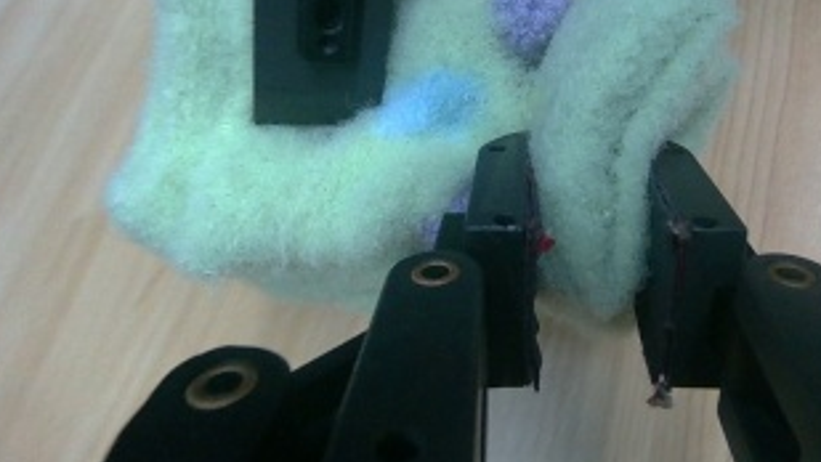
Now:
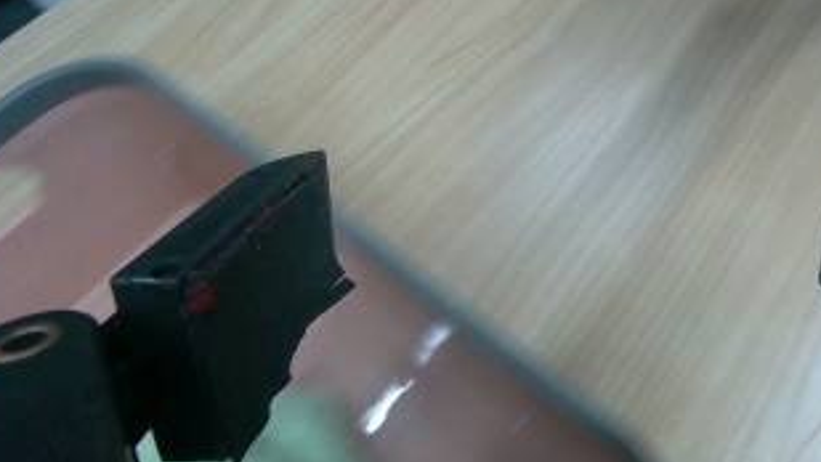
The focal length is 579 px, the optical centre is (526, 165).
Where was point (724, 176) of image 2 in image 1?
hidden
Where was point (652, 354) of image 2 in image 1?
out of view
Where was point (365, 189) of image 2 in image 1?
out of view
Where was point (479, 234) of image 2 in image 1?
out of view
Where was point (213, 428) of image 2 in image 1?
on the gripper
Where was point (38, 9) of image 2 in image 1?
out of view
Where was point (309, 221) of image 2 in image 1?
on the gripper
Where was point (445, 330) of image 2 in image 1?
out of view
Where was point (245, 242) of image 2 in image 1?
on the gripper
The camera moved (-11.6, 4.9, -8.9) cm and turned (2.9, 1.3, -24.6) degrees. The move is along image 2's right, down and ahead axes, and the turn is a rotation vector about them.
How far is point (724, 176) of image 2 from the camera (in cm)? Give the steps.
Same point in image 1: hidden, so can't triangulate
Depth by eye ≈ 25.4 cm
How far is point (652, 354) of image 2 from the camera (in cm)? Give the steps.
Same point in image 1: out of view, so can't triangulate
Depth by eye ≈ 22.0 cm
